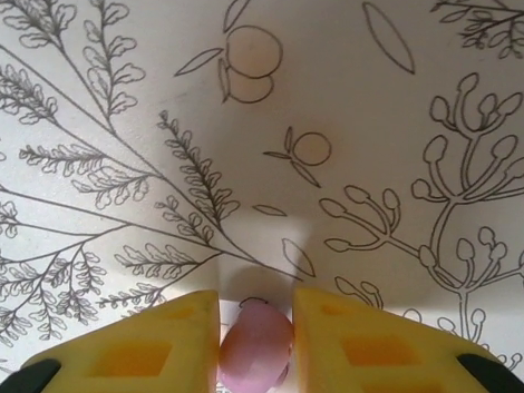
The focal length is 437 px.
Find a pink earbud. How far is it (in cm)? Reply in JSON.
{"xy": [255, 345], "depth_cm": 8.8}
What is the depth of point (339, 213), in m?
0.08
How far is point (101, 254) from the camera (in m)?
0.10
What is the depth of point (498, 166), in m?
0.08
